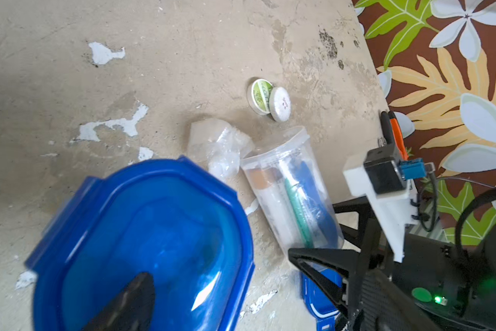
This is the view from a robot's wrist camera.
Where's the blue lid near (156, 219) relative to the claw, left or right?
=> Left, judging by the image.
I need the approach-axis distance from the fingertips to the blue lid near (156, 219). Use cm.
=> About 1.9 centimetres, forward only.
